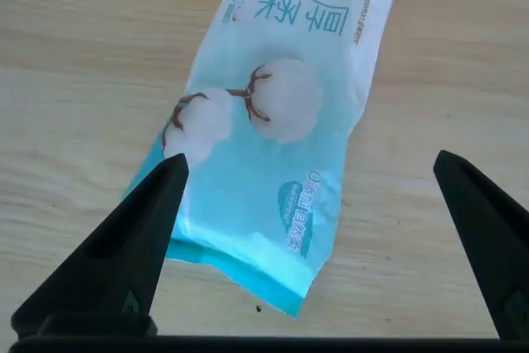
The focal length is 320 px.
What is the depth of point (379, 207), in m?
0.231
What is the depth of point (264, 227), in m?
0.182
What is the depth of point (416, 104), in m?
0.260
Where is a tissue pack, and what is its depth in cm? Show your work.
Location: (261, 147)
Opposite edges: (186, 85), (345, 159)
Apparent size = √((345 − 186)² + (159 − 85)²) = 175 px
True size ≈ 11.1 cm
Depth = focal length × true size ÷ apparent size = 320 × 11.1 ÷ 175 = 20.3 cm
